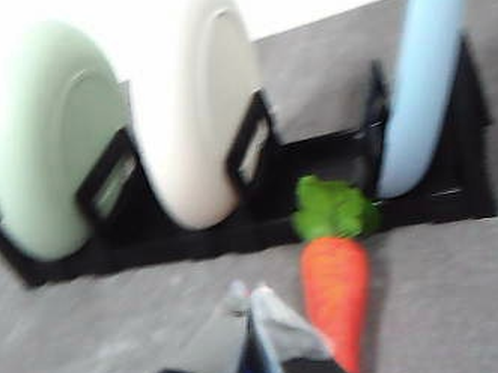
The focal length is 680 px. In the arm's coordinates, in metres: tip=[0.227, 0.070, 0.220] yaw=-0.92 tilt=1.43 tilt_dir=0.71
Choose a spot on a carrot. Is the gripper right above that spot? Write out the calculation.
Carrot: pixel (337, 275)
Going straight down, the gripper lands: below the picture
Gap right in the picture: about -0.009 m
Gap up in the picture: about 0.213 m
Picture right, in the arm's axes = (cos(yaw), sin(yaw)) = (cos(-0.92), sin(-0.92)) = (0.606, -0.796)
Picture up, in the arm's axes = (-sin(yaw), cos(yaw)) = (0.796, 0.606)
Move = gap right * picture right + gap up * picture up = -0.009 * (0.606, -0.796) + 0.213 * (0.796, 0.606) = (0.164, 0.136) m
Target = tip + move = (0.227, 0.070) + (0.164, 0.136) = (0.391, 0.206) m
Length of the move = sqrt(0.164^2 + 0.136^2) = 0.213 m
Lined up (within 0.02 m)? 0.213 >= 0.02, so no
